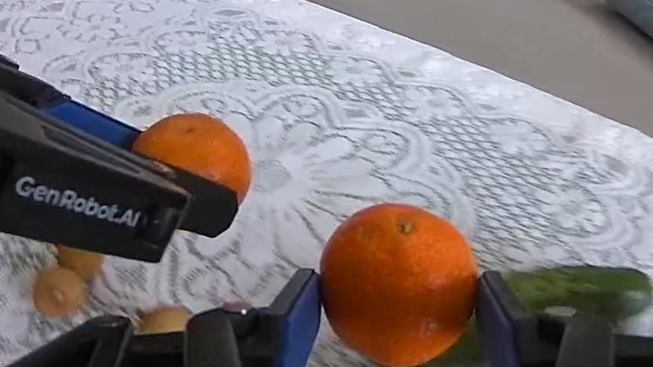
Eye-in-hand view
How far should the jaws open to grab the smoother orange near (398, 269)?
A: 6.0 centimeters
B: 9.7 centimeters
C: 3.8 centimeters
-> C: 3.8 centimeters
